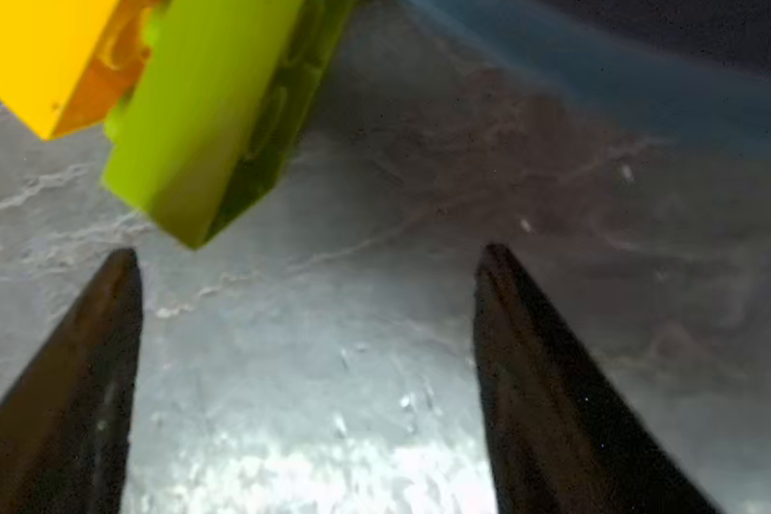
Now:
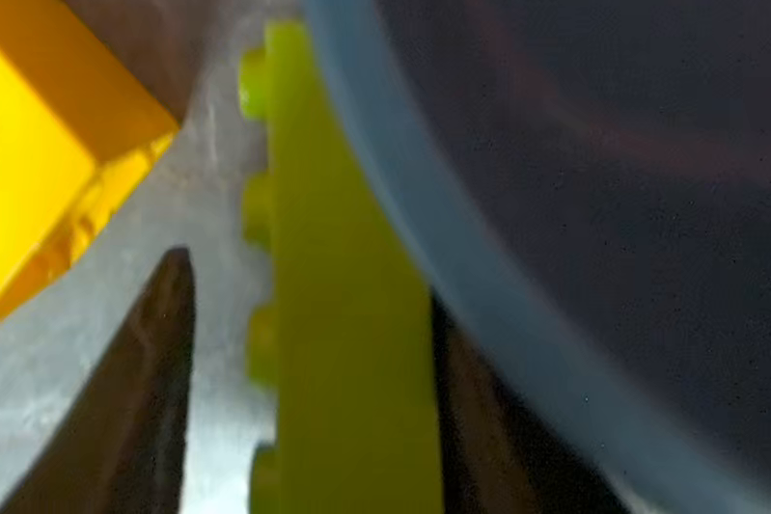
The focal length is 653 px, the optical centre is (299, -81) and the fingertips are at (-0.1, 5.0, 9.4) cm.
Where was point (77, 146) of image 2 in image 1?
out of view
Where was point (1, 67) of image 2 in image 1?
out of view
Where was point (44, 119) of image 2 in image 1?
out of view
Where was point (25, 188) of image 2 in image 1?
out of view
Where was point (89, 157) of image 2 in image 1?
out of view
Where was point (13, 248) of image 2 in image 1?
[82, 41]
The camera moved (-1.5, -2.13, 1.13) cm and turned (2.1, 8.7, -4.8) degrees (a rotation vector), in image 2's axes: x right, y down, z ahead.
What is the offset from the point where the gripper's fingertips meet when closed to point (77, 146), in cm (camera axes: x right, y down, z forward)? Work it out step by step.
Same point in image 1: out of view, so can't triangulate
Depth: about 8.7 cm
Right of the camera: about -3.0 cm
Down from the camera: about 2.8 cm
Offset = (right, down, depth) - fingertips = (-3.0, 2.8, 8.7) - (-0.1, 5.0, 9.4) = (-2.9, -2.2, -0.7) cm
Between the fingers? no
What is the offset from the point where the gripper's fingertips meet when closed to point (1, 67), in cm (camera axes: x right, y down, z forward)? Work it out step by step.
Same point in image 1: out of view, so can't triangulate
Depth: about 9.0 cm
Right of the camera = (x - centre x) * depth / focal length = (1 - 299) * 9.0 / 653 = -4.1 cm
Down from the camera = (y - centre y) * depth / focal length = (67 - (-81)) * 9.0 / 653 = 2.0 cm
Offset = (right, down, depth) - fingertips = (-4.1, 2.0, 9.0) - (-0.1, 5.0, 9.4) = (-4.0, -3.0, -0.4) cm
Between the fingers? no
